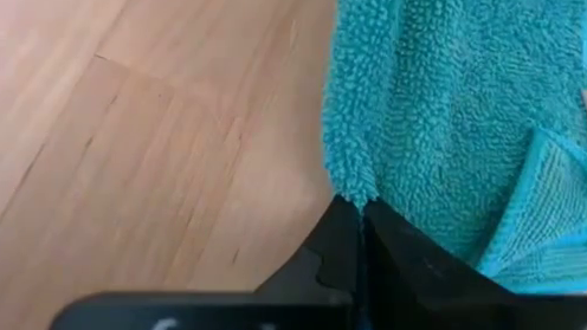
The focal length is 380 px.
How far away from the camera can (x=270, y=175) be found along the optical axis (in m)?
0.11

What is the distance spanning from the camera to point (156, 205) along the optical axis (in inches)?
4.01

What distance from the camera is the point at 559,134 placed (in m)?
0.13

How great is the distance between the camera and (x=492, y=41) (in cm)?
12.9

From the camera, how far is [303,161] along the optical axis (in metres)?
0.11

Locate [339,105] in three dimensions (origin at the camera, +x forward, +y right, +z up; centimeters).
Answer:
(11.1, 1.3, 1.7)

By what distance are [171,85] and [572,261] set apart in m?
0.14

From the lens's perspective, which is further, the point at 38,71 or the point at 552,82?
the point at 552,82

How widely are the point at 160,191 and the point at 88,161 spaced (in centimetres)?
1.9

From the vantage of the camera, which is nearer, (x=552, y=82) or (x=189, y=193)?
(x=189, y=193)

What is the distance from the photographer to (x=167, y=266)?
0.10 metres

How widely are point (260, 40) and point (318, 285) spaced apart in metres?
0.08

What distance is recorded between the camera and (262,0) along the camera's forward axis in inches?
4.64

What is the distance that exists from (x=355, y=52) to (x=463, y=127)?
0.04 metres

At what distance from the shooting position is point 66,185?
0.323ft

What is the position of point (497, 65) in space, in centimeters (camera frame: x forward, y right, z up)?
(12.7, 7.1, 3.4)

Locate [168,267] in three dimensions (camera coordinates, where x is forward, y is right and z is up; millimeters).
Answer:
(100, -31, -26)

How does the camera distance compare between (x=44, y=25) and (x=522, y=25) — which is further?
(x=522, y=25)

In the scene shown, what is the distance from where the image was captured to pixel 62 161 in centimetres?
9.9

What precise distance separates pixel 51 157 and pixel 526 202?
13.7 cm

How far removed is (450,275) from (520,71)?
0.323ft
